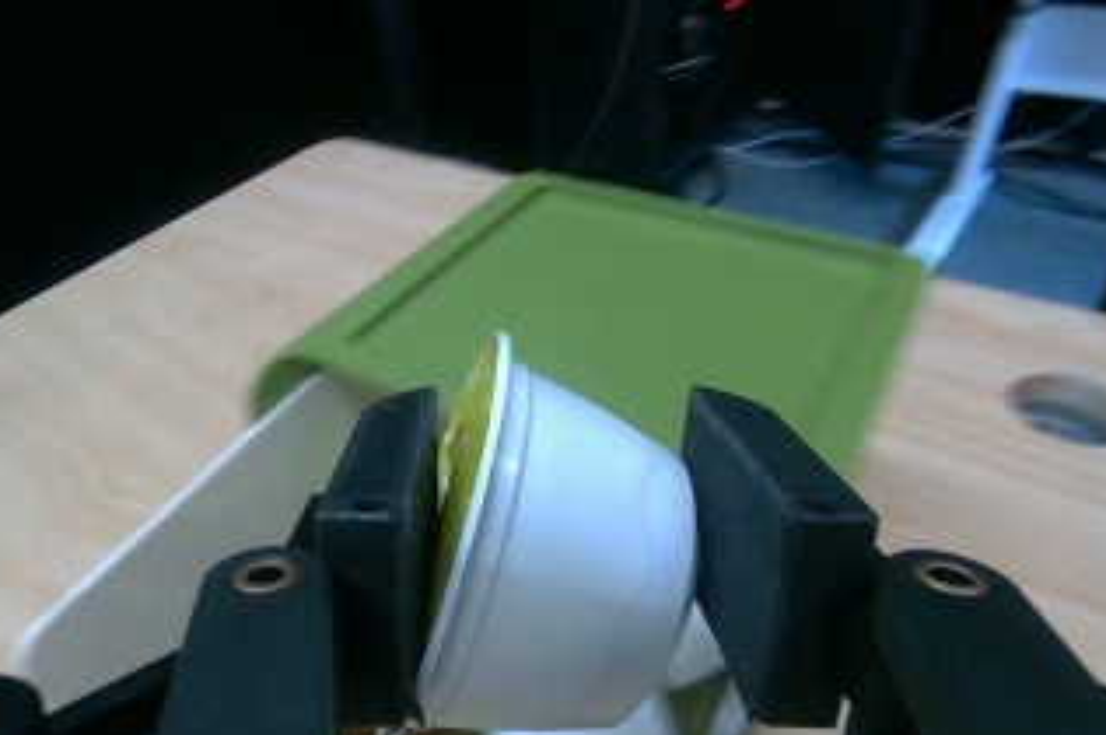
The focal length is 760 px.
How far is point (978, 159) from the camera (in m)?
1.533
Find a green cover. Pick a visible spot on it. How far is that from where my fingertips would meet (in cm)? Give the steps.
Where the fingertips would meet: at (545, 463), depth ≈ 11.2 cm
Green cover: at (659, 295), depth ≈ 21.6 cm
Ahead = object depth - fingertip depth = 21.6 - 11.2 = 10.4 cm
Right of the fingertips ≈ 4.1 cm
Down from the fingertips ≈ -4.2 cm
Straight-line distance = sqrt(ahead^2 + right^2 + down^2) = sqrt(10.4^2 + 4.1^2 + (-4.2)^2) = 11.9 cm
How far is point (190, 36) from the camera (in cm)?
100.7
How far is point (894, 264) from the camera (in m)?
0.213
